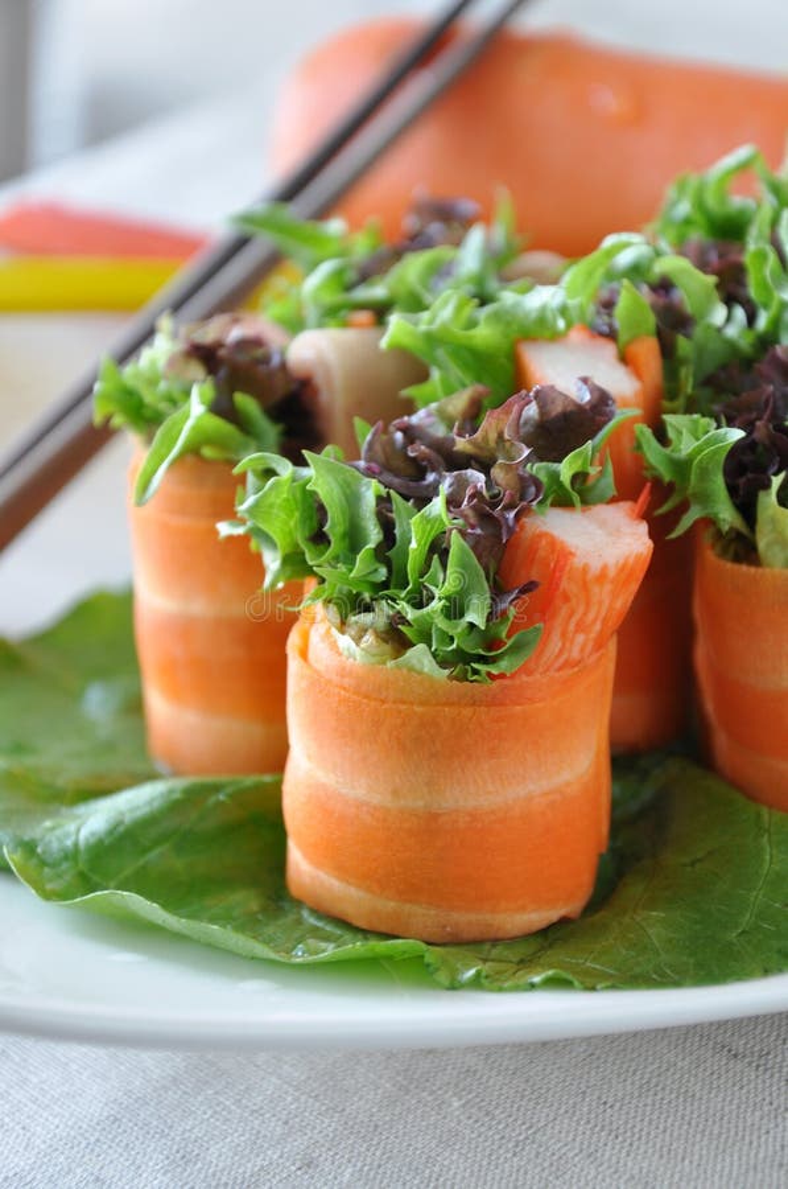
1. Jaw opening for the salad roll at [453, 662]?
3.9 centimeters
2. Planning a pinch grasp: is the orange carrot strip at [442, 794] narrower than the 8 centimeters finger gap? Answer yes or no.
yes
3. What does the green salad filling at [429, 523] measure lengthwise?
4.6 centimeters
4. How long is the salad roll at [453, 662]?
6.7 centimeters
